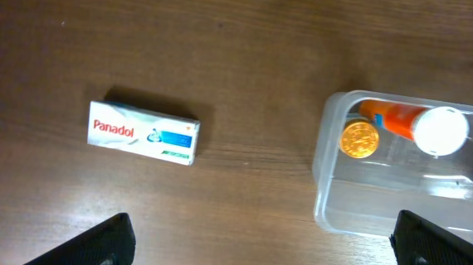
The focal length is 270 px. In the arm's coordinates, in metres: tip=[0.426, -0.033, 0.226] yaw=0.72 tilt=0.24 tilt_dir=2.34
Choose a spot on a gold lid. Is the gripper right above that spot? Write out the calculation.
Gold lid: pixel (358, 142)
Spot straight below the gripper: (268, 117)
Gap right in the image ≈ 0.092 m
Gap up in the image ≈ -0.014 m
Image right, in the arm's axes = (cos(yaw), sin(yaw)) = (cos(0.72), sin(0.72)) = (0.752, 0.659)
Image up, in the arm's axes = (-sin(yaw), cos(yaw)) = (-0.659, 0.752)
Move = gap right · image right + gap up · image up = 0.092 · (0.752, 0.659) + (-0.014) · (-0.659, 0.752) = (0.078, 0.050) m
Goal = tip + move = (0.426, -0.033) + (0.078, 0.050) = (0.504, 0.017) m
Length of the move = √(0.078² + 0.050²) = 0.093 m
Lined up (within 0.02 m)? 0.093 ≥ 0.02, so no
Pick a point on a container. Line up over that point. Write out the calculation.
Container: pixel (390, 181)
Spot straight below the gripper: (268, 117)
Gap right in the image ≈ 0.156 m
Gap up in the image ≈ -0.081 m
Image right, in the arm's axes = (cos(yaw), sin(yaw)) = (cos(0.72), sin(0.72)) = (0.752, 0.659)
Image up, in the arm's axes = (-sin(yaw), cos(yaw)) = (-0.659, 0.752)
Move = gap right · image right + gap up · image up = 0.156 · (0.752, 0.659) + (-0.081) · (-0.659, 0.752) = (0.171, 0.042) m
Goal = tip + move = (0.426, -0.033) + (0.171, 0.042) = (0.597, 0.009) m
Length of the move = √(0.171² + 0.042²) = 0.176 m
Lined up to begin with (within 0.02 m)? 0.176 ≥ 0.02, so no
